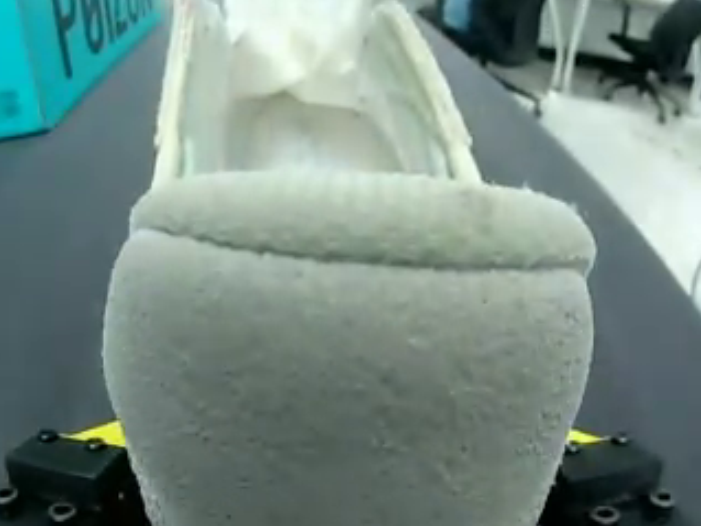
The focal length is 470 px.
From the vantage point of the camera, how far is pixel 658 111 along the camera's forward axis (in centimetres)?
260.6

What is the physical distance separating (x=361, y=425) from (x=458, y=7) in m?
2.280

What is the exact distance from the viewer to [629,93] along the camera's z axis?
281.6 cm

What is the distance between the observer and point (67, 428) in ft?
0.435

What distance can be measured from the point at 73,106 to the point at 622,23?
3.325 metres

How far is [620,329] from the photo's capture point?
178mm

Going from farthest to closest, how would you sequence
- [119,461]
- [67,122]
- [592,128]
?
[592,128] > [67,122] > [119,461]

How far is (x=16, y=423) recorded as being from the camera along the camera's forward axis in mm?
130

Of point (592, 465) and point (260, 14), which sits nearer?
point (592, 465)

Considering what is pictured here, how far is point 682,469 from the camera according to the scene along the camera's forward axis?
125 mm

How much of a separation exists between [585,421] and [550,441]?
0.341 ft

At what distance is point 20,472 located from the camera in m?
0.062

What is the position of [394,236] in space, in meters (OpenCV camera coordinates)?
(0.005, -0.003, 0.056)

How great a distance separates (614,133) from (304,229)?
8.886ft

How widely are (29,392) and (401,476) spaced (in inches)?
6.04

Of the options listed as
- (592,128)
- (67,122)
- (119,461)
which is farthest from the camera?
(592,128)

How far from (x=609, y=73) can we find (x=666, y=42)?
68.3 cm

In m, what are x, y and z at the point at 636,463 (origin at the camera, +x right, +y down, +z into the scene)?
(0.055, 0.039, 0.072)

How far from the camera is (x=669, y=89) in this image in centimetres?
276.5

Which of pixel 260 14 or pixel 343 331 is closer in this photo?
pixel 343 331

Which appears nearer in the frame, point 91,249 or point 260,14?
point 260,14

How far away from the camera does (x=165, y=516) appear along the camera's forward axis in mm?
63

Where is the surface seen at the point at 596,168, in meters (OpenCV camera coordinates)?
(1.128, -0.418, 1.881)
